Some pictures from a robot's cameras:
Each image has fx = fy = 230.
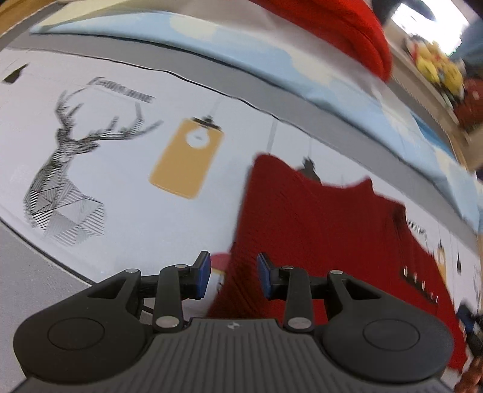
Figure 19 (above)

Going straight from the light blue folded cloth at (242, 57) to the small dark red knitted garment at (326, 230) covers 34.5 cm.
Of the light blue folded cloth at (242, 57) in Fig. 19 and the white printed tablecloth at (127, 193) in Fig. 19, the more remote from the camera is the light blue folded cloth.
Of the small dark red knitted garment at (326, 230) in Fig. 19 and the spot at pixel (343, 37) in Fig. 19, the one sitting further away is the spot at pixel (343, 37) in Fig. 19.
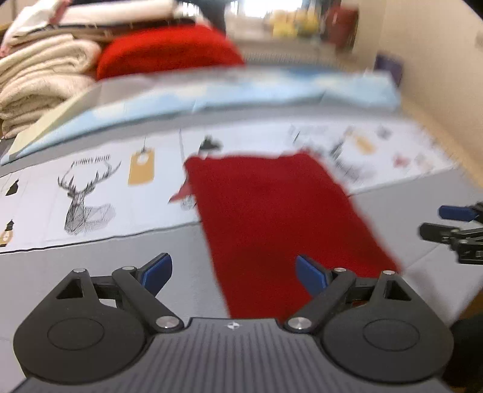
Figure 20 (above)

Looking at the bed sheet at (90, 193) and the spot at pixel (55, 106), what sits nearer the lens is the bed sheet at (90, 193).
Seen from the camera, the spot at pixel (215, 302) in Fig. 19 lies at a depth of 19.2 cm.
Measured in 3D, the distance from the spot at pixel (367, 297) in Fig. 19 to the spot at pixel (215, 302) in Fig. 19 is 14.7 cm.
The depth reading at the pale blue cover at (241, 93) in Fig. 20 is 71.6 cm.
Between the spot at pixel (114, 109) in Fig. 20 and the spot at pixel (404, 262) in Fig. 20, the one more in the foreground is the spot at pixel (404, 262) in Fig. 20.
